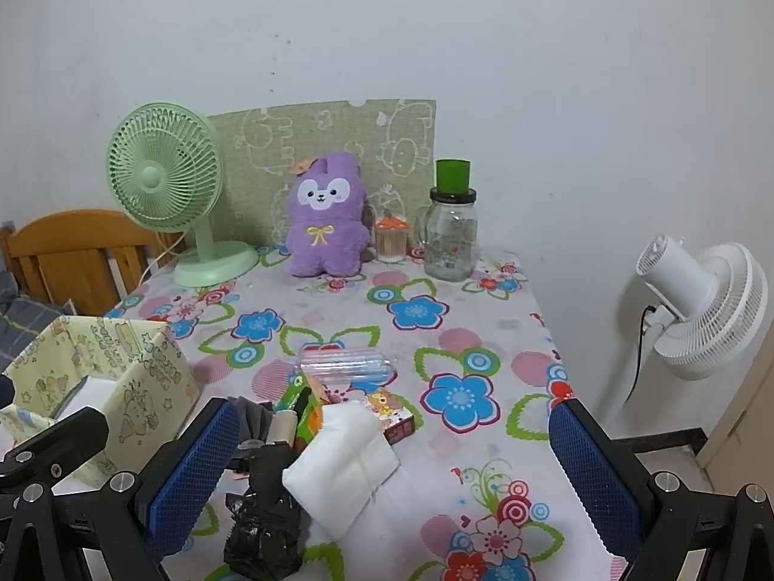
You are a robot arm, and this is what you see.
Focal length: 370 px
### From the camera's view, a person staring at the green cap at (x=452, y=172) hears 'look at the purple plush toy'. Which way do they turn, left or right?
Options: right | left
left

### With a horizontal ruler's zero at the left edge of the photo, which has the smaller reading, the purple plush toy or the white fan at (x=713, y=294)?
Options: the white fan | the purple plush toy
the purple plush toy

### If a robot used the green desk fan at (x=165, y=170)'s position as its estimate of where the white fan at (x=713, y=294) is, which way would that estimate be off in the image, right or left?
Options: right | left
left

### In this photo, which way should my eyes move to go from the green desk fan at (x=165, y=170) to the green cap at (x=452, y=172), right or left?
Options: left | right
right

